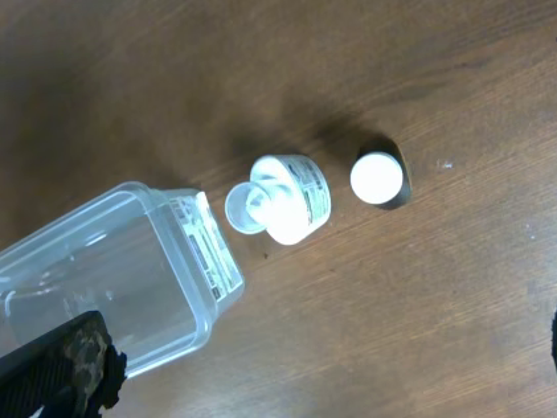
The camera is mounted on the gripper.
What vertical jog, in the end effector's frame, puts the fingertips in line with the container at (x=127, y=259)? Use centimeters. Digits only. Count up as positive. -18.2
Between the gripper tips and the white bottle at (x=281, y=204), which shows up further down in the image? the gripper tips
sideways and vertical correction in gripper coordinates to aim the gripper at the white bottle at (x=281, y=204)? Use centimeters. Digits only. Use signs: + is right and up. [-2.2, -5.8]
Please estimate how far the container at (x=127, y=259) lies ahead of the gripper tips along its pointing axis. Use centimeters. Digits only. 28.4
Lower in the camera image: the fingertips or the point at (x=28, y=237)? the fingertips
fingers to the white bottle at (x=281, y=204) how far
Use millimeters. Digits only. 181
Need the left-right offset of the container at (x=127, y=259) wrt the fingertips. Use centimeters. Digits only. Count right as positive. -18.9
